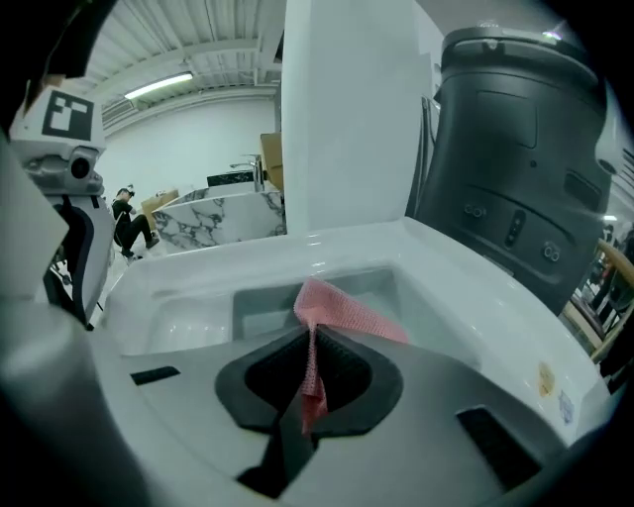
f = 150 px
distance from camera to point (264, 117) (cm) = 259.2
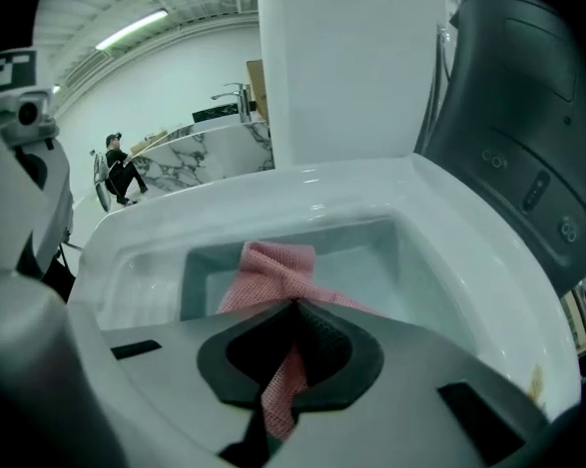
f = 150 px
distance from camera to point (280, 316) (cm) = 9.5
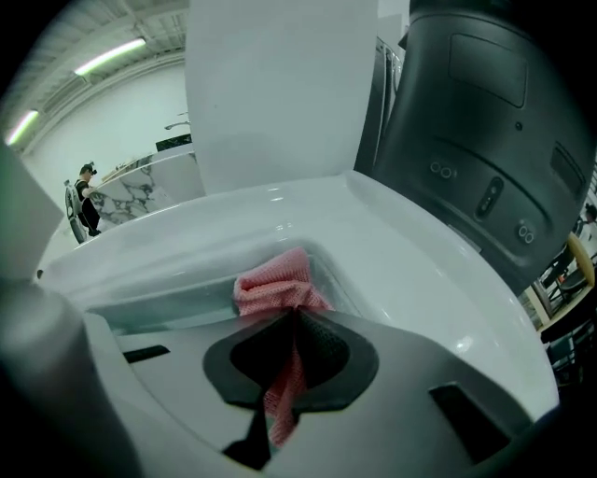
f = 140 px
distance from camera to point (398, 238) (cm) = 11.6
